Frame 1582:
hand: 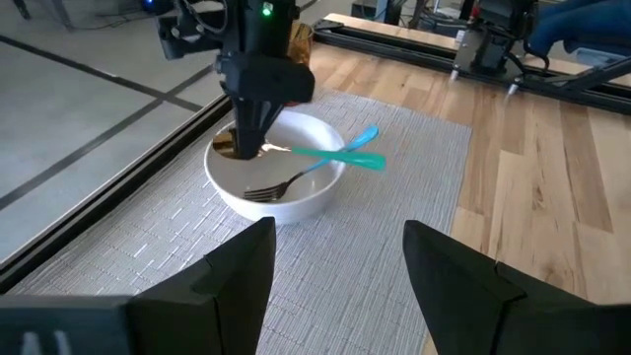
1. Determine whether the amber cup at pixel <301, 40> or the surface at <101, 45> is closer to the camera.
the amber cup at pixel <301, 40>
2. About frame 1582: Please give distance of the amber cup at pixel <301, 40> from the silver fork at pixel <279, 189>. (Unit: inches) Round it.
about 11 in
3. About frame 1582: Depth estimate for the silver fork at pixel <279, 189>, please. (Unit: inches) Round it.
about 16 in
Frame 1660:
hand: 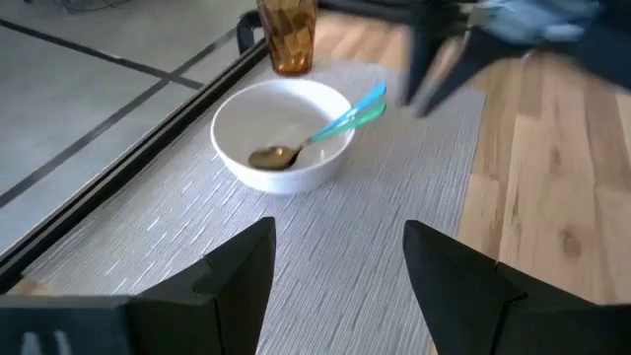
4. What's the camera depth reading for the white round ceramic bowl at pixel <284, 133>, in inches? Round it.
about 17 in
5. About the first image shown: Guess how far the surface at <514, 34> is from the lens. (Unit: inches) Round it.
about 22 in
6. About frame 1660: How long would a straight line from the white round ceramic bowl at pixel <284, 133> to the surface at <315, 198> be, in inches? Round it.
about 4 in
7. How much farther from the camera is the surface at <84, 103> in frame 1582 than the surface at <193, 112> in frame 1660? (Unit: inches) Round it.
76 in
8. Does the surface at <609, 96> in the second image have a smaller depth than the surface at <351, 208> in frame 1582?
no
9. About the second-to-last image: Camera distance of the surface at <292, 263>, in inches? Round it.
about 14 in
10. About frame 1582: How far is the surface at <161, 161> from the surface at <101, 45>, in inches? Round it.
about 141 in
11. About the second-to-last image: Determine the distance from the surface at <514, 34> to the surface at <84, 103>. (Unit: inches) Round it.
about 112 in
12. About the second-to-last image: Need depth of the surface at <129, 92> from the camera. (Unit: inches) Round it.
about 101 in
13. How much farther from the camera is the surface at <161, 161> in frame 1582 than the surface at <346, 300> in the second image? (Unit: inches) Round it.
6 in
